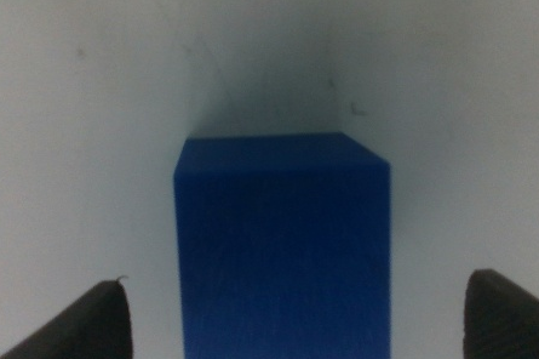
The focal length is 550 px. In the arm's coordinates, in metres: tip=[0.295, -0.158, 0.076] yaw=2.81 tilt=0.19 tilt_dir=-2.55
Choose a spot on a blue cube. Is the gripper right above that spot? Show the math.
Blue cube: pixel (282, 254)
Where the gripper would land: (301, 306)
Error right in the picture ≈ -0.004 m
Error up in the picture ≈ 0.012 m
Picture right, in the arm's axes = (cos(yaw), sin(yaw)) = (cos(2.81), sin(2.81)) = (-0.946, 0.326)
Picture up, in the arm's axes = (-sin(yaw), cos(yaw)) = (-0.326, -0.946)
Move = error right · picture right + error up · picture up = -0.004 · (-0.946, 0.326) + 0.012 · (-0.326, -0.946) = (0.000, -0.013) m
New position = tip + move = (0.295, -0.158) + (0.000, -0.013) = (0.295, -0.171) m
Length of the move = √(0.000² + (-0.013)²) = 0.013 m
Lined up (within 0.02 m)? 0.013 < 0.02, so yes
